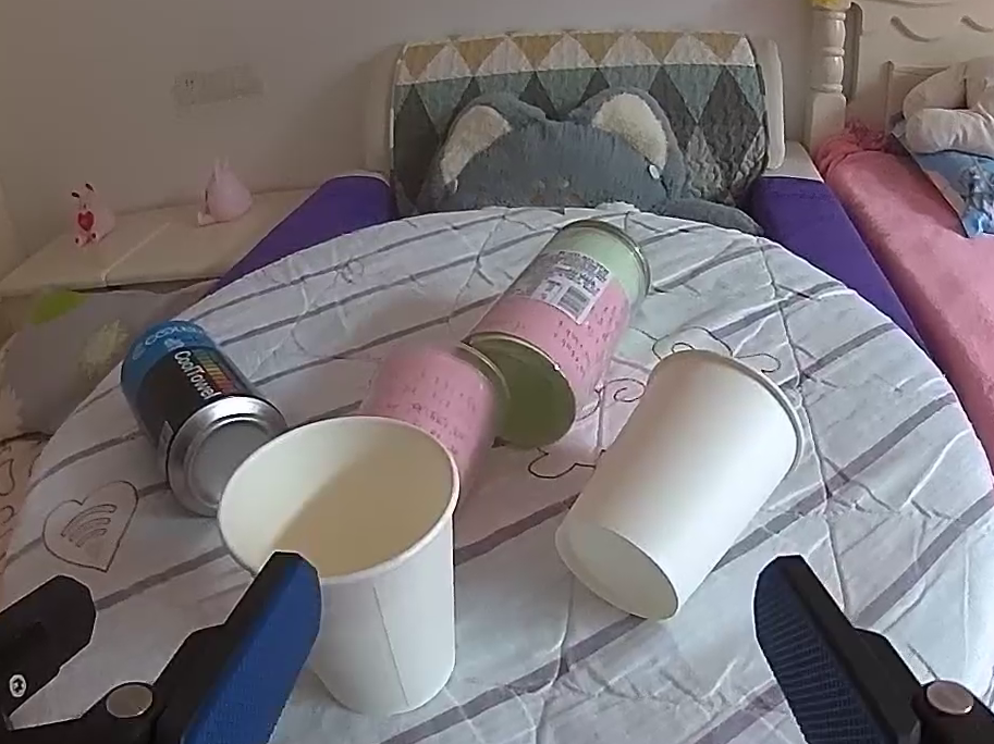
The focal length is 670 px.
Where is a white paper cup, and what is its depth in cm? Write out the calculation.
Position in the image: (707, 447)
Edges: (611, 602), (751, 370)
Apparent size = sqrt((751 - 611)**2 + (602 - 370)**2) = 271 px
Actual size ~ 10.3 cm
Depth = focal length * actual size / apparent size = 670 * 10.3 / 271 = 25.5 cm
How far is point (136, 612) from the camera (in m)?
0.254
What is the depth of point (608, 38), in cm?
111.1
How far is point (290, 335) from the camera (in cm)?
44.3
